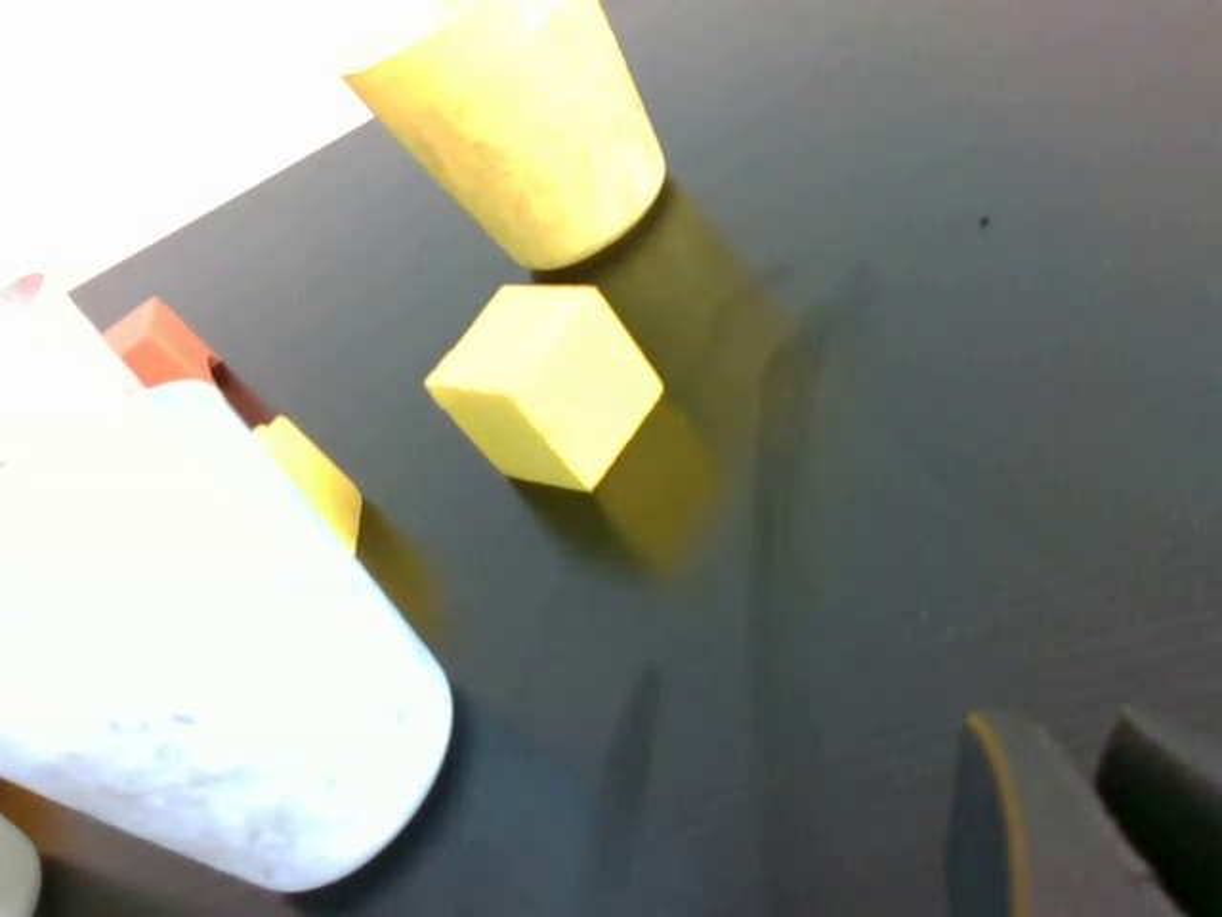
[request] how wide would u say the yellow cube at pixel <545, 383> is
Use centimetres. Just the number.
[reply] 4.2
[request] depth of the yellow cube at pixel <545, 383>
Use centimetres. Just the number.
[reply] 22.9
